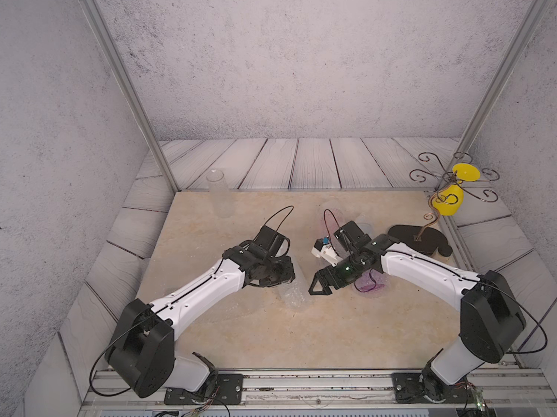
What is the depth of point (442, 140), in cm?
108.8
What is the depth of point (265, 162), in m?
1.168
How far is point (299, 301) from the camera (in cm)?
91.0
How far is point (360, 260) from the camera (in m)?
0.646
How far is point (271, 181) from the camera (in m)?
1.245
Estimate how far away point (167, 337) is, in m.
0.413
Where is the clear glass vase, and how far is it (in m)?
(221, 197), 1.188 m
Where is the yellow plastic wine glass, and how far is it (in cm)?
(447, 202), 74.7 cm
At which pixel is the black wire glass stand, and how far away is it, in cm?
(449, 186), 84.3 cm
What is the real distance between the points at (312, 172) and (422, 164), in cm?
46.5
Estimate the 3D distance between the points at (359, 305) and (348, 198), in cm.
48.5
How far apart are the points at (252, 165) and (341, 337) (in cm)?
73.6
